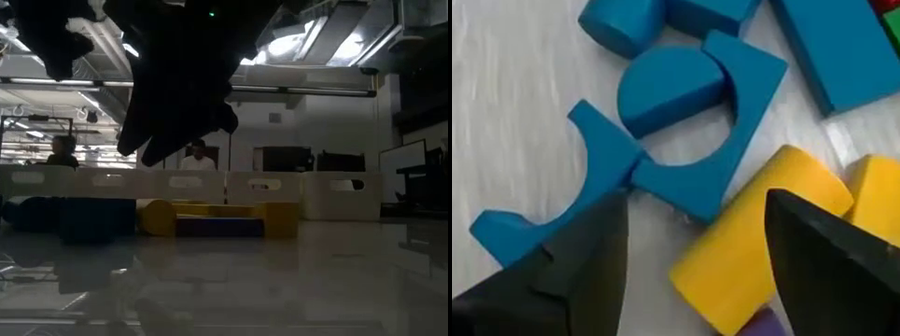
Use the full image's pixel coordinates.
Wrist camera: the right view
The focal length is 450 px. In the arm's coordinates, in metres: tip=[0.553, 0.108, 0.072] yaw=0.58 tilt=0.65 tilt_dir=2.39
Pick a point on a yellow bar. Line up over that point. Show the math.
Yellow bar: at (744, 245)
Spot straight below the gripper: (706, 218)
Error right in the picture: about 0.013 m
Error up in the picture: about -0.008 m
Picture right, in the arm's axes = (cos(yaw), sin(yaw)) = (cos(0.58), sin(0.58)) = (0.836, 0.548)
Picture up, in the arm's axes = (-sin(yaw), cos(yaw)) = (-0.548, 0.836)
Move = error right * picture right + error up * picture up = 0.013 * (0.836, 0.548) + (-0.008) * (-0.548, 0.836) = (0.015, 0.000) m
New position = tip + move = (0.553, 0.108) + (0.015, 0.000) = (0.568, 0.108) m
Length of the move = sqrt(0.015^2 + 0.000^2) = 0.015 m
Lined up already (within 0.02 m)? 0.015 < 0.02, so yes
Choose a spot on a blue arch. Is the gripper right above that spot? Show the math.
Blue arch: at (603, 168)
Spot straight below the gripper: (706, 218)
Error right in the picture: about -0.032 m
Error up in the picture: about 0.016 m
Picture right, in the arm's axes = (cos(yaw), sin(yaw)) = (cos(0.58), sin(0.58)) = (0.836, 0.548)
Picture up, in the arm's axes = (-sin(yaw), cos(yaw)) = (-0.548, 0.836)
Move = error right * picture right + error up * picture up = -0.032 * (0.836, 0.548) + 0.016 * (-0.548, 0.836) = (-0.036, -0.004) m
New position = tip + move = (0.553, 0.108) + (-0.036, -0.004) = (0.517, 0.104) m
Length of the move = sqrt((-0.036)^2 + (-0.004)^2) = 0.036 m
Lined up (within 0.02 m)? 0.036 >= 0.02, so no
